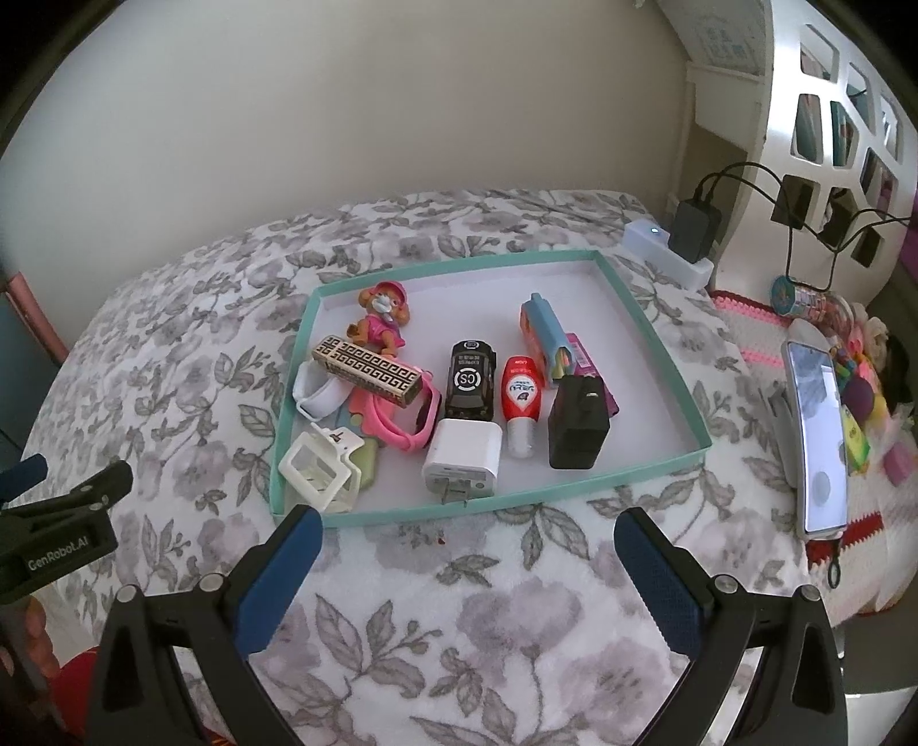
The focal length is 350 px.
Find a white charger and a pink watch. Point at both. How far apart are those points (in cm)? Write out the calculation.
White charger: pixel (463, 454), depth ≈ 19.5 cm
Pink watch: pixel (377, 410), depth ≈ 22.2 cm
Difference in the image plane ≈ 6.0 cm
Depth difference = 22.2 − 19.5 = 2.7 cm
Total distance = √(difference in the image plane² + depth difference²) = √(6.0² + 2.7²) = 6.6 cm
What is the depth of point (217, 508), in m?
0.225
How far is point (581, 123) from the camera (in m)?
0.414
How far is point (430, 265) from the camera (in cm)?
31.9
